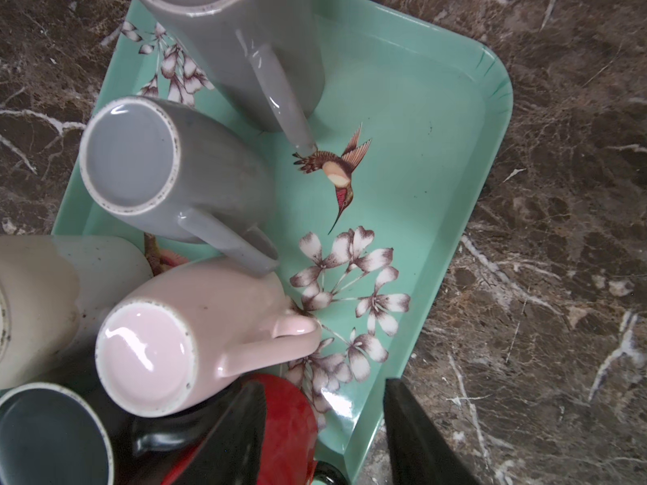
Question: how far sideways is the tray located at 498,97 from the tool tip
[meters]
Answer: right: 0.125m

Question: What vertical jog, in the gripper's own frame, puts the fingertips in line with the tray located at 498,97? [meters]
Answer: up: 0.087m

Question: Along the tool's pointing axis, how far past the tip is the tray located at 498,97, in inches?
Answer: roughly 6.2in

